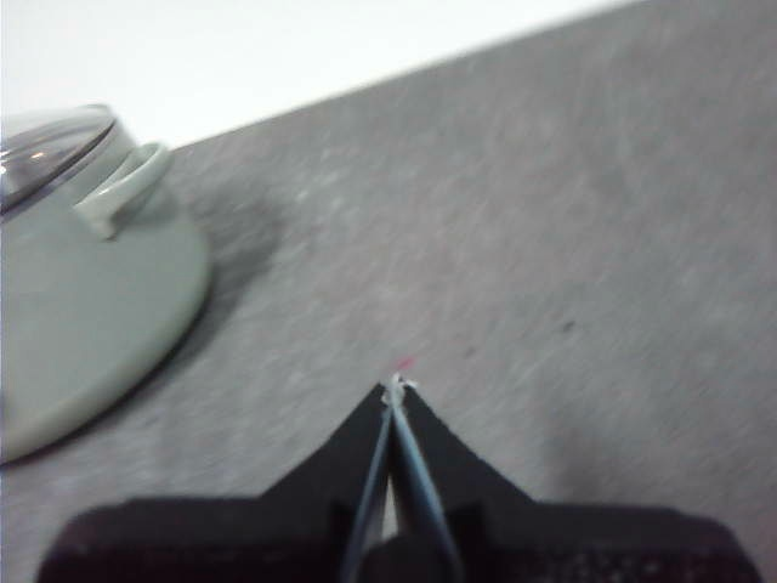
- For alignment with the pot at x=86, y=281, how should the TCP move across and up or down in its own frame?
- left 17.2 cm; down 3.4 cm
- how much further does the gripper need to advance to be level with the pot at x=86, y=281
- around 17.2 cm
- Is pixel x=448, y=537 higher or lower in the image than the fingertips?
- lower
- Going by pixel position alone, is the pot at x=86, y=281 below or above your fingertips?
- above
